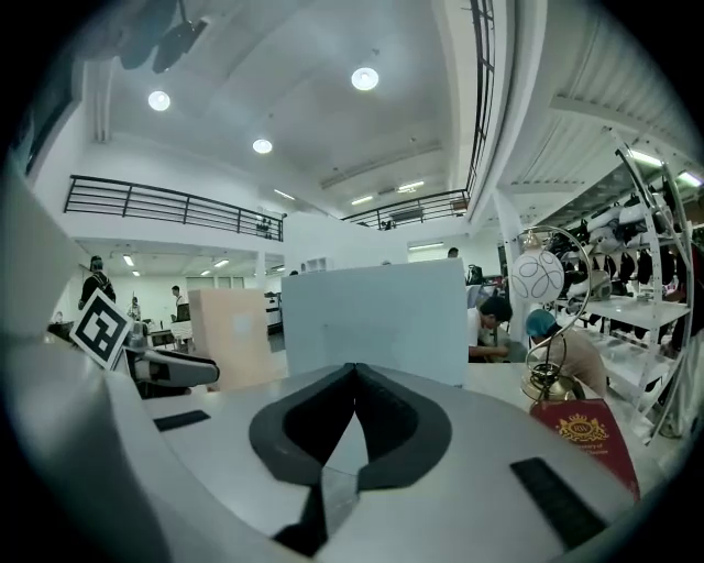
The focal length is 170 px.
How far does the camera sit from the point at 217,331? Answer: 0.302 metres
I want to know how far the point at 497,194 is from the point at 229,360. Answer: 3.410 metres
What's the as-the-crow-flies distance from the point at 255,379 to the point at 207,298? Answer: 0.279 metres
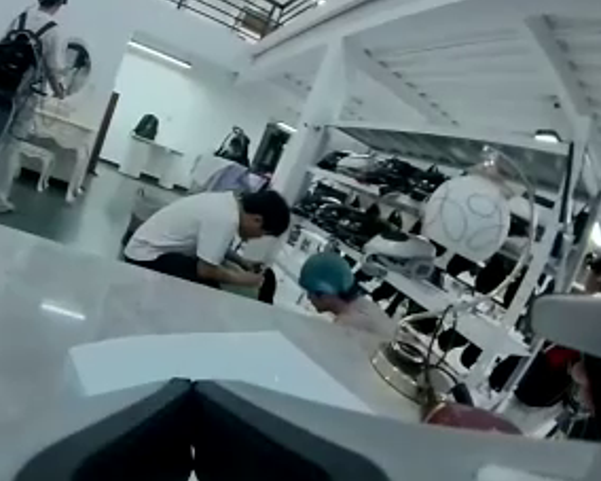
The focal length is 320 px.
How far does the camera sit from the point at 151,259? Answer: 1.391 metres
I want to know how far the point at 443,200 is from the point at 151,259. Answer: 1.280 metres
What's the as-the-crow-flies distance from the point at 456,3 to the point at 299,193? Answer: 1.906 metres
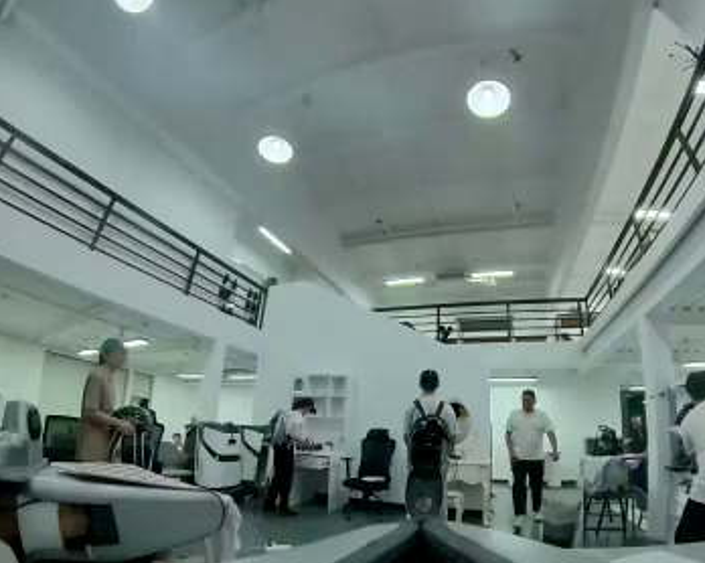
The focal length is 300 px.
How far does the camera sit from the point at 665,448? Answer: 1.619 metres
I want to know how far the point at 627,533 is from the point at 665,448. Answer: 1.073 metres
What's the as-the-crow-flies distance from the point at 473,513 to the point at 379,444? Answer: 1.555 metres
